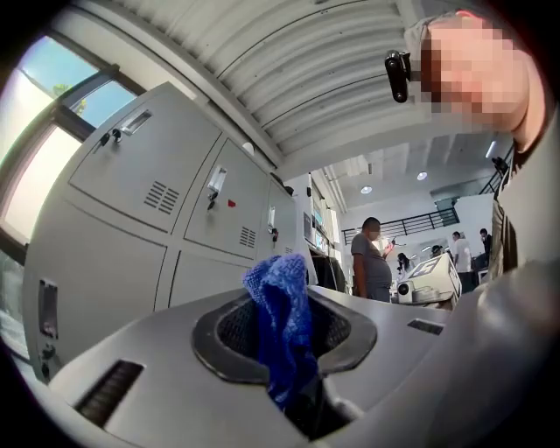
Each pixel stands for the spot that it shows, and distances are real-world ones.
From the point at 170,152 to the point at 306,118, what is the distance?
1.505 meters

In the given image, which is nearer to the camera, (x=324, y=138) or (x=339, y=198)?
(x=324, y=138)

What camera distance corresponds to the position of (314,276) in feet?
3.894

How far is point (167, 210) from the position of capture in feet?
0.821

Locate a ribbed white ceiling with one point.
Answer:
(288, 79)

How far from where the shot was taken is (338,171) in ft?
15.253

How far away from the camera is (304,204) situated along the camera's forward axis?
2.315 meters

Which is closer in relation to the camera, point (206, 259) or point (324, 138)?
point (206, 259)

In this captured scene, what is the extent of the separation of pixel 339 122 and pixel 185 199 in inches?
66.69

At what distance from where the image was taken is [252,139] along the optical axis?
130.9 centimetres

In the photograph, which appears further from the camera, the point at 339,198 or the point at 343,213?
the point at 343,213

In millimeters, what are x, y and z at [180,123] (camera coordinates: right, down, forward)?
(-299, -298, 285)

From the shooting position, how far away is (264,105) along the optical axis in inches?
44.02

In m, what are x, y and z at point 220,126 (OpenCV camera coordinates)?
(-0.234, -0.377, 0.423)

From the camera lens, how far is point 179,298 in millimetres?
231

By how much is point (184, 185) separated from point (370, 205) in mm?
7498

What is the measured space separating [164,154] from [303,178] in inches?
100.54

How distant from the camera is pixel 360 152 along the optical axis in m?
1.257
